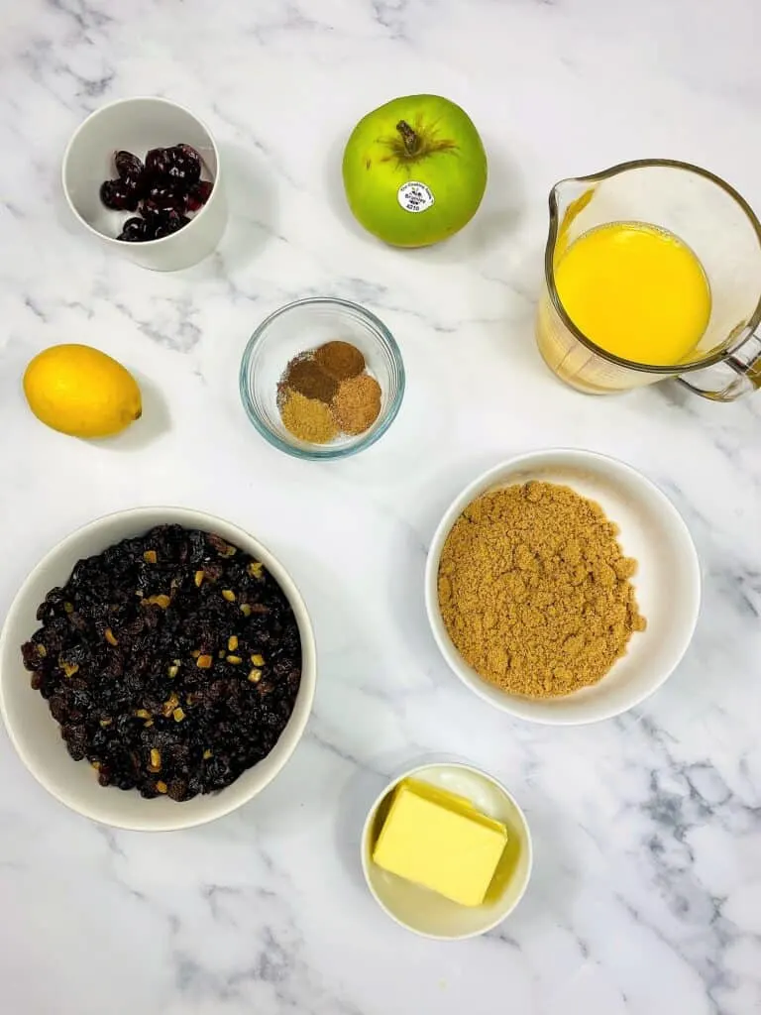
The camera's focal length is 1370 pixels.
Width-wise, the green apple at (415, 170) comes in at 0.087 meters.
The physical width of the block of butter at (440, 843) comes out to 0.068 meters.
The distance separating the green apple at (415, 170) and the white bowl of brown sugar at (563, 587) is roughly 0.248 meters.
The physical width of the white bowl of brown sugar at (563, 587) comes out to 0.158 meters.
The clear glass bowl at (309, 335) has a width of 0.097 meters.
